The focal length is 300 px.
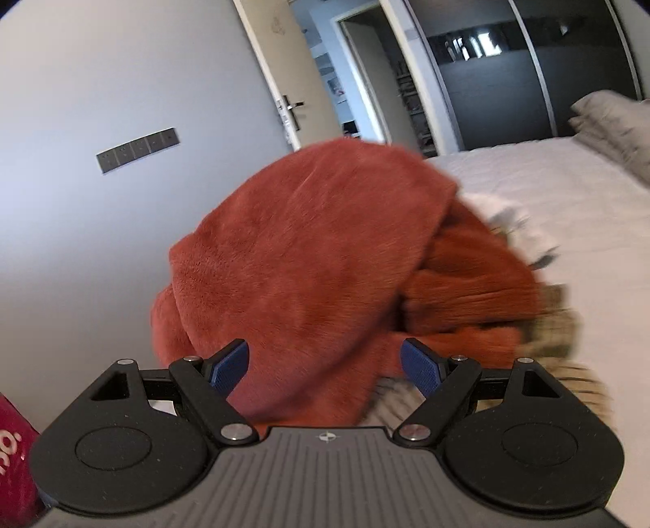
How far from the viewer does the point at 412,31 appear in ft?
5.26

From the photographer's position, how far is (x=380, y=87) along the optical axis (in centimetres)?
298.2

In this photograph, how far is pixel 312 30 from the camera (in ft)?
9.02

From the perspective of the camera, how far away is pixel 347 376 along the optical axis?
21.4 centimetres

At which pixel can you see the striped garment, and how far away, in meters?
(557, 345), 0.184 meters

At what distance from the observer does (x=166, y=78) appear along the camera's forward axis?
43.24 inches

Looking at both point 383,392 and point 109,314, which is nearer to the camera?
point 383,392

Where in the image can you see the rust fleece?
(308,260)

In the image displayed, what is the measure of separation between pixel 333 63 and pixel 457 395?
3706mm

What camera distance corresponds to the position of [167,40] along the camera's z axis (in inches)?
41.35

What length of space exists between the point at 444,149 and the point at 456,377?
2302 mm

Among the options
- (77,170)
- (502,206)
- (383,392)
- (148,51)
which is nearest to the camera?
(383,392)

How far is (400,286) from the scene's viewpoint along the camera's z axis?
0.701ft

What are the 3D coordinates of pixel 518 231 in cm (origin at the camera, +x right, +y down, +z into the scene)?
(27.0, -5.5, 36.2)

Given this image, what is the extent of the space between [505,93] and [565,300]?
2.11m

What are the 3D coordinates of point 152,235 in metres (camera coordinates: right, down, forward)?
(-0.733, -0.147, 1.111)

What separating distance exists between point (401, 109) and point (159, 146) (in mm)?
2995

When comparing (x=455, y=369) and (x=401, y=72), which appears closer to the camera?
(x=455, y=369)

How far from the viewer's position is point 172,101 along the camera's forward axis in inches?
45.21
